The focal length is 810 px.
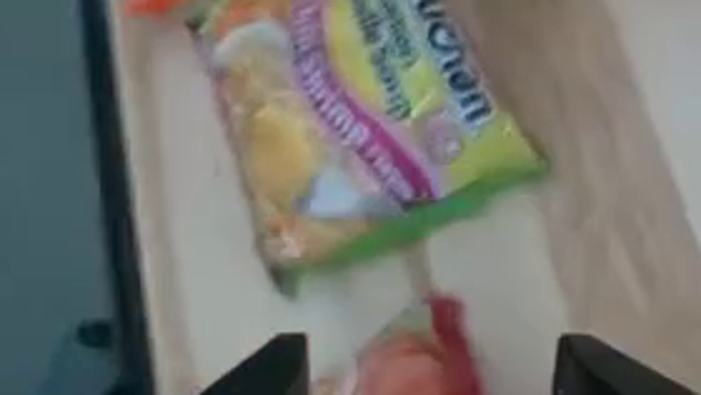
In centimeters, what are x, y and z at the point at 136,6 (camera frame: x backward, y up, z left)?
(-40.0, 9.4, 10.5)

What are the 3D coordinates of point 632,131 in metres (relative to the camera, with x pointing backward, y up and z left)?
(-0.270, 0.022, -0.094)

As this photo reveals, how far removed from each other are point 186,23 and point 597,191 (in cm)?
22.0

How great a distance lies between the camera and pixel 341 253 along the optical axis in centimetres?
31.1

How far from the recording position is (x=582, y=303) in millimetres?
266

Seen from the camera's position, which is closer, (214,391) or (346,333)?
(214,391)

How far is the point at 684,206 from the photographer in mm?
256

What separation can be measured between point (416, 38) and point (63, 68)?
1622mm

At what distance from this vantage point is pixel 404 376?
0.262 meters

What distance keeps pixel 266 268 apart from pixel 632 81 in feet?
0.521

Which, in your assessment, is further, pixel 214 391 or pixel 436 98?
pixel 436 98

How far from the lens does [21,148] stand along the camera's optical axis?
5.886 feet

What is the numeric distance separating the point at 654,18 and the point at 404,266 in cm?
12.3

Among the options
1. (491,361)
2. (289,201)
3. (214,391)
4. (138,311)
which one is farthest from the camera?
(138,311)

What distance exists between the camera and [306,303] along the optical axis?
32.2cm

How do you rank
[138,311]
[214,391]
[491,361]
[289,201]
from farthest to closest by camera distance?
1. [138,311]
2. [289,201]
3. [491,361]
4. [214,391]

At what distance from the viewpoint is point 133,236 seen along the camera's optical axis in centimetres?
38.3

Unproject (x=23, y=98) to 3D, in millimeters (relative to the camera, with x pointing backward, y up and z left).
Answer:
(-1822, 220, 734)

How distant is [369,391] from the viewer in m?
0.263

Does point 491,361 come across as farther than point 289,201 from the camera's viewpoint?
No

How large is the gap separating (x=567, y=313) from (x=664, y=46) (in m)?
0.096

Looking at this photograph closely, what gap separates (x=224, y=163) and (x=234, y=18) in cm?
6.3

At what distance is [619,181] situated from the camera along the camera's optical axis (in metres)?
0.268
